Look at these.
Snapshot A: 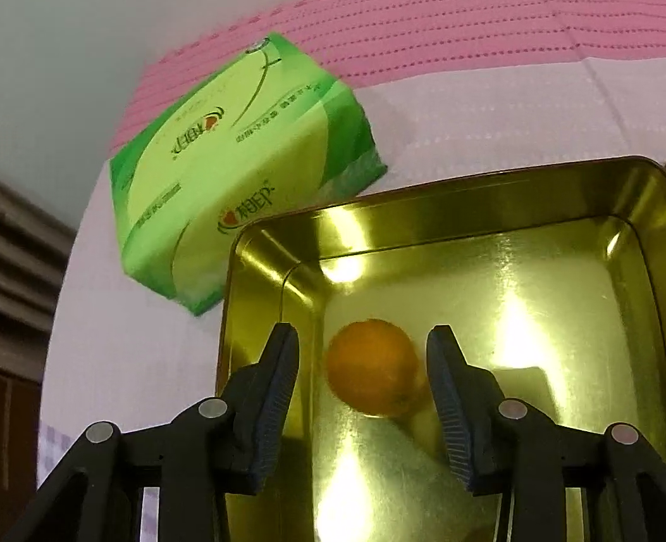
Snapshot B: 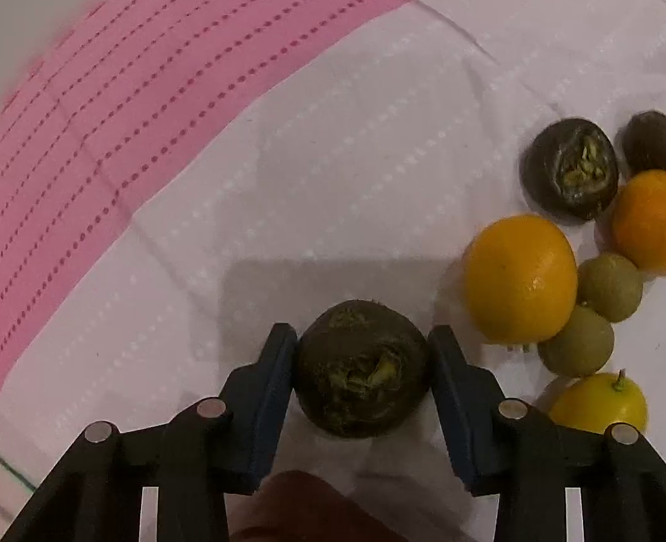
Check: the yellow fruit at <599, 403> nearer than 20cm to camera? Yes
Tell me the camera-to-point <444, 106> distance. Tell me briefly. That's 13.8cm.
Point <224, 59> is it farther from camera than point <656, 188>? Yes
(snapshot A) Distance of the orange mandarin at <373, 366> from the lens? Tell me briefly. About 13.6cm.
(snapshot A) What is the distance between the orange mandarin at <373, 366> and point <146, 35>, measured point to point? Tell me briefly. Roughly 43.3cm.
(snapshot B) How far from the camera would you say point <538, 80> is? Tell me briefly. Maybe 13.6cm.
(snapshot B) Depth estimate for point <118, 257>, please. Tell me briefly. 14.3cm, roughly.
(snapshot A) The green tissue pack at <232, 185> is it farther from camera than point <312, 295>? No
